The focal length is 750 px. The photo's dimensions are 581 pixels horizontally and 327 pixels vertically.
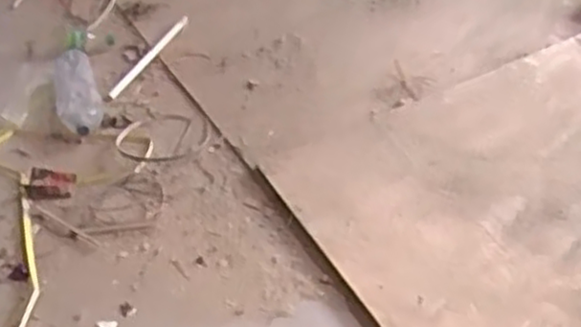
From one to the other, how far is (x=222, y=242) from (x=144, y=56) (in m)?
0.643

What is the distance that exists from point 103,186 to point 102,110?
22.5 centimetres

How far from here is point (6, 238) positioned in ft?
5.003

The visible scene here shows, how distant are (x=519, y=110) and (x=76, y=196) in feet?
3.294

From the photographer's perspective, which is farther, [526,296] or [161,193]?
[161,193]

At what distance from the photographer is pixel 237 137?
171.3cm

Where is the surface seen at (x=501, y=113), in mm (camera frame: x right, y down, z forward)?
(488, -115, 1727)

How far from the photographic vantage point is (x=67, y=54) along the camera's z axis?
6.034 feet

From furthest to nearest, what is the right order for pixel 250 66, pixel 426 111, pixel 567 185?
pixel 250 66
pixel 426 111
pixel 567 185

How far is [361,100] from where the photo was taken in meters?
1.800

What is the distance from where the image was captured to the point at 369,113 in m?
1.750

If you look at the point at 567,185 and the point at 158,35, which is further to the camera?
the point at 158,35

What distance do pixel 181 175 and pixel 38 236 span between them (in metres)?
0.321

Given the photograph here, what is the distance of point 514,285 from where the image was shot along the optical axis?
1412mm

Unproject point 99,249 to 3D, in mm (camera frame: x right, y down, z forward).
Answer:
(-382, 172, 1513)

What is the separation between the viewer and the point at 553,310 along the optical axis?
1.373m

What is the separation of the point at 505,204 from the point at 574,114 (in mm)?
317

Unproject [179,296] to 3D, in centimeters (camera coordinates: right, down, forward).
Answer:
(-21.4, 25.6, 145.0)

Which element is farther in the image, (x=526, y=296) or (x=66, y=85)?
(x=66, y=85)

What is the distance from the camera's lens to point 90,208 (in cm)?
157.0

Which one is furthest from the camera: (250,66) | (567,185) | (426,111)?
(250,66)

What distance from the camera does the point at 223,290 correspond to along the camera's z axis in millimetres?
1450

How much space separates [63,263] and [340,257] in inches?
21.31
